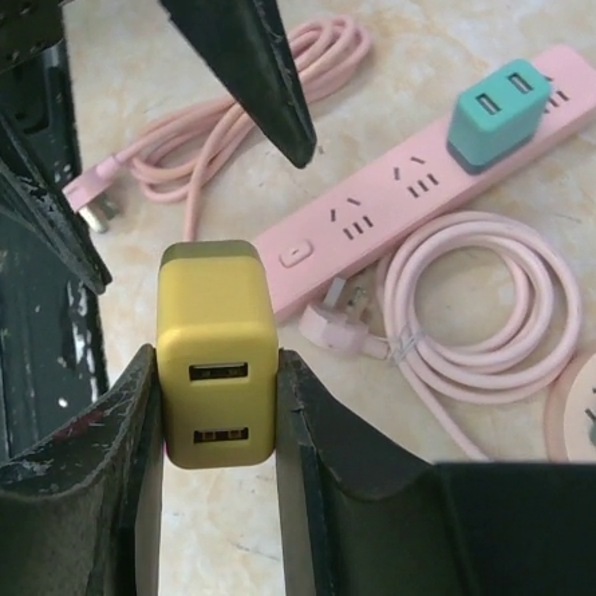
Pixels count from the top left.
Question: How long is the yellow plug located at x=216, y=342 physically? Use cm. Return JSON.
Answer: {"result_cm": 5.5}

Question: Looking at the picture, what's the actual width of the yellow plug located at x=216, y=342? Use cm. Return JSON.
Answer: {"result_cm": 2.5}

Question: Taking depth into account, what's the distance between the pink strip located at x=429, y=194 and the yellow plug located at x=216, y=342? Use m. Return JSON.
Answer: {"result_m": 0.228}

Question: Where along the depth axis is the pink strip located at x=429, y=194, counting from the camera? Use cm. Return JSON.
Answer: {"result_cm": 31.2}

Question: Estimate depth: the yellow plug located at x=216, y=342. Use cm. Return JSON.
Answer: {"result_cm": 11.8}

